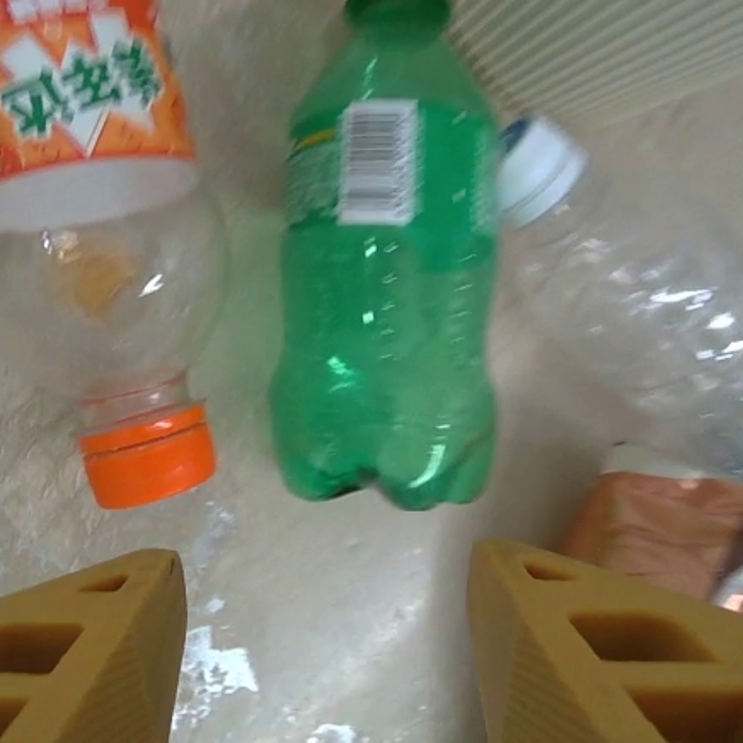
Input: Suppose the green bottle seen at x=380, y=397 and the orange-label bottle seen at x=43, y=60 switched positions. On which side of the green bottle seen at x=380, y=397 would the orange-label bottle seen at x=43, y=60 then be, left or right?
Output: Right.
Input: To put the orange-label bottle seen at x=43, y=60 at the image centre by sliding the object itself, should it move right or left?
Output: Right.
